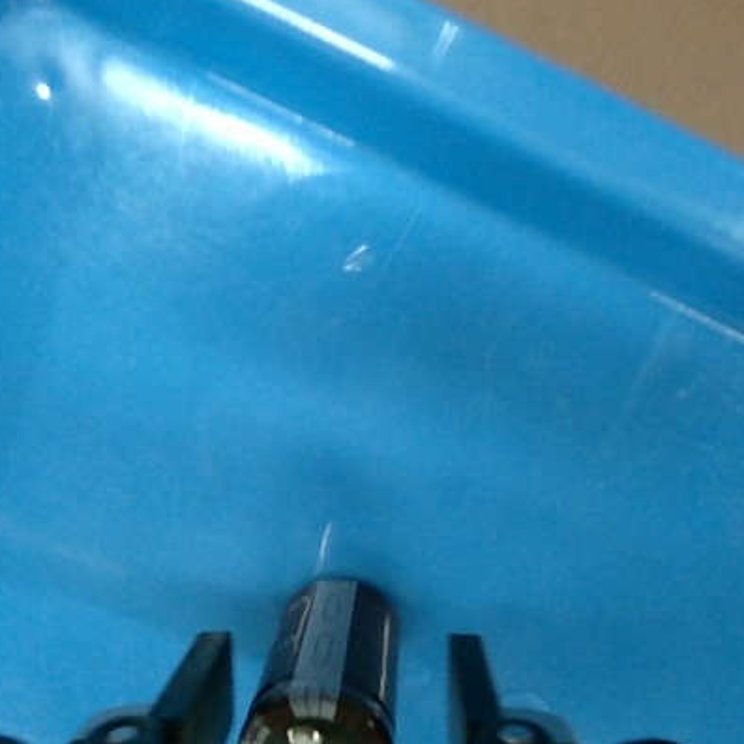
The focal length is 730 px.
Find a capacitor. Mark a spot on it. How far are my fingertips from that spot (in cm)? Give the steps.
Where the fingertips would meet: at (337, 698), depth ≈ 16.4 cm
Capacitor: at (321, 701), depth ≈ 13.3 cm
Forward = object depth − fingertip depth = 13.3 − 16.4 = -3.1 cm
Right of the fingertips ≈ -0.1 cm
Down from the fingertips ≈ -1.1 cm
Straight-line distance = √(forward² + right² + down²) = √((-3.1)² + (-0.1)² + (-1.1)²) = 3.3 cm
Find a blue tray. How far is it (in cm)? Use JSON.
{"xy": [565, 398], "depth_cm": 16.5}
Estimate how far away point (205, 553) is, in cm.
17.9
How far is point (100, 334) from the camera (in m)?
0.16
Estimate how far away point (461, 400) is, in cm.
16.5
